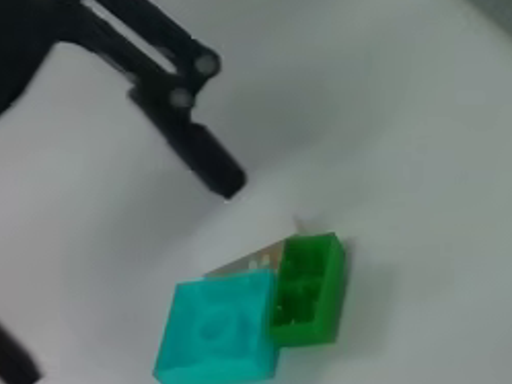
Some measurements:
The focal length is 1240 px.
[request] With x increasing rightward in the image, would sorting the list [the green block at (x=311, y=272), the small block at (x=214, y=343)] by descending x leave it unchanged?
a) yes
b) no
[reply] a
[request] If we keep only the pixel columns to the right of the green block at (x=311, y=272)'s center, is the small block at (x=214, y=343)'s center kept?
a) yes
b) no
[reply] b
